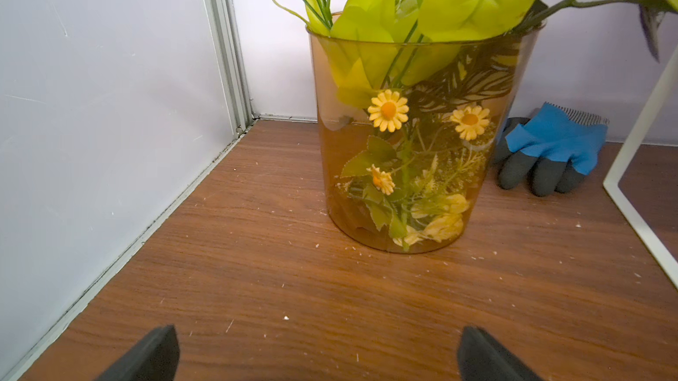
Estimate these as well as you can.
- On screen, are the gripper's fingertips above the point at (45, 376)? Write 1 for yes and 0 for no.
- 1
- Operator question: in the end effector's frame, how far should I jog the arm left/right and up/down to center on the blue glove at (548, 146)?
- 274 mm right, 46 mm down
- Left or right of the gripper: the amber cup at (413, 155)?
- Right
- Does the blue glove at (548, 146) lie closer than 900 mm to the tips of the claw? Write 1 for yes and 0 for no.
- 1
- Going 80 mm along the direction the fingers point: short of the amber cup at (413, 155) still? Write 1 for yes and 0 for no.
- 1
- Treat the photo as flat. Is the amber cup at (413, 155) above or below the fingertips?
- Above
